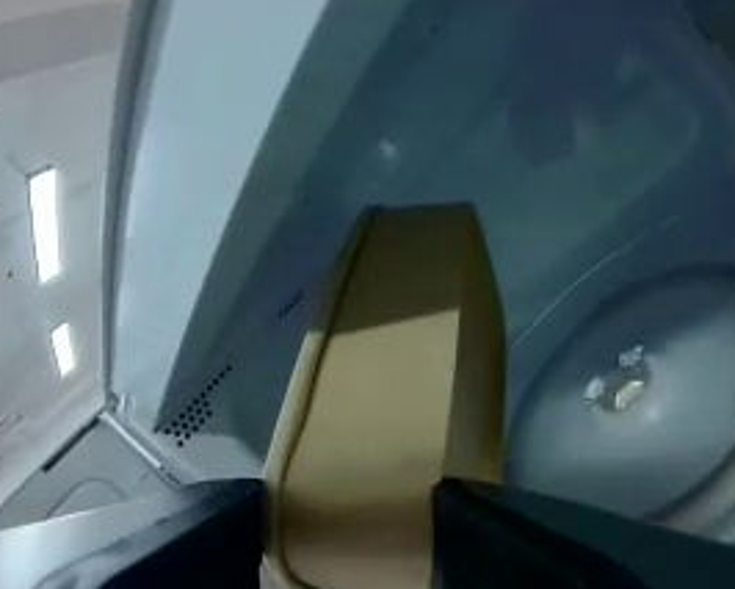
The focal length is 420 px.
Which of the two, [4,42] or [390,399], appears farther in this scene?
[4,42]

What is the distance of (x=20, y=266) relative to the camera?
3538 mm

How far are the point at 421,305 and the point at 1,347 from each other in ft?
19.14

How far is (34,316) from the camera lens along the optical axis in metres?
4.25

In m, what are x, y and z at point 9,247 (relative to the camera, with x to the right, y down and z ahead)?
(-3.422, -0.420, 3.237)

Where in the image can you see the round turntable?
[667, 380]

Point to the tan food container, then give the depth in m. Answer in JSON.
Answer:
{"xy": [382, 380], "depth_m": 0.110}

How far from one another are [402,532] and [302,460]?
0.03m

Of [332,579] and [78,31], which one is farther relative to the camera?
[78,31]

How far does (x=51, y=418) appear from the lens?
15.310 ft

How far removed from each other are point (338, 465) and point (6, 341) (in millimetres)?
5801

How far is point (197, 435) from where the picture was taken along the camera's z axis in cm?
22.2

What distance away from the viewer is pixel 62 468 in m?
0.19

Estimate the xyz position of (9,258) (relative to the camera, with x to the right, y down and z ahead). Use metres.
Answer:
(-3.498, -0.320, 3.317)

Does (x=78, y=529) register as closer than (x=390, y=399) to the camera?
Yes

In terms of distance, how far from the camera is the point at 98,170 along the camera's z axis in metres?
3.72

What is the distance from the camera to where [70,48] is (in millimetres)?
1079

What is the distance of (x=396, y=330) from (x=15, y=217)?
174.85 inches

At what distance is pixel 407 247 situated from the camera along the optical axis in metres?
0.13
